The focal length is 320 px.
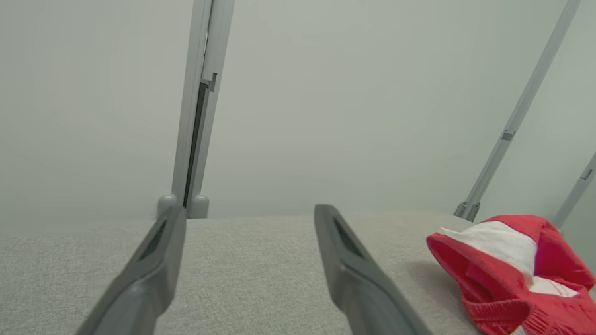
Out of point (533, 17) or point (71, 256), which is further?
point (533, 17)

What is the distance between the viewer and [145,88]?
22.48 inches

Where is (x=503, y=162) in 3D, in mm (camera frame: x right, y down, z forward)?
(731, -13, 1240)

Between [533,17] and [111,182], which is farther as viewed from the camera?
[533,17]

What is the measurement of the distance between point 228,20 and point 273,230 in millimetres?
412

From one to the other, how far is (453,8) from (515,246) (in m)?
0.722

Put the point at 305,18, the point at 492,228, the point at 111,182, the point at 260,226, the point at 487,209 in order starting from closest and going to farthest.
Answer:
the point at 492,228, the point at 260,226, the point at 111,182, the point at 305,18, the point at 487,209

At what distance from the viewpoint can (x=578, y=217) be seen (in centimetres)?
111.9

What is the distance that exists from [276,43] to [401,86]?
37.0cm

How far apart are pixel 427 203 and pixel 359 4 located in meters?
0.709

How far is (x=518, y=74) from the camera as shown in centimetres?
108.8

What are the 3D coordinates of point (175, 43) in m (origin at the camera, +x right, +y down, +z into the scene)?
(-0.217, -0.220, 0.569)

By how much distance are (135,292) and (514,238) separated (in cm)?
35.8

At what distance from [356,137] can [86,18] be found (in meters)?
0.636

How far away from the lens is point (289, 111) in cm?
74.3

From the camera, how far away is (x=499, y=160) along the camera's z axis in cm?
121.3

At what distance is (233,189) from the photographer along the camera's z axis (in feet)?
2.469

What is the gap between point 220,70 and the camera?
2.066 ft

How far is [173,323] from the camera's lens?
0.729ft

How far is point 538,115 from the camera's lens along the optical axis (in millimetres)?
1210

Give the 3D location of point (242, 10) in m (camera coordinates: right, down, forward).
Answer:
(-0.103, -0.290, 0.609)

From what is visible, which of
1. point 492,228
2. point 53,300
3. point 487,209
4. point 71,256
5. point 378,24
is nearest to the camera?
point 53,300
